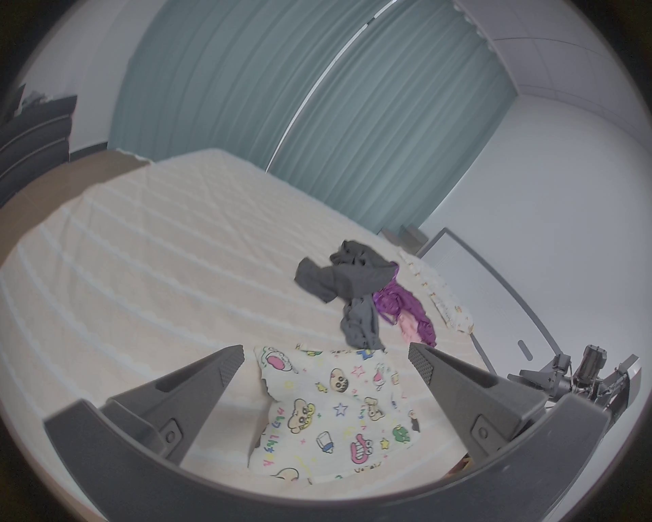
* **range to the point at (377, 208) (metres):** 1.674
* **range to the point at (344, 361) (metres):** 0.303
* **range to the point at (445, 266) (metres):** 1.387
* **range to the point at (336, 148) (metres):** 1.261
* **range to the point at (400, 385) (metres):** 0.368
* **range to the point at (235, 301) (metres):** 0.310
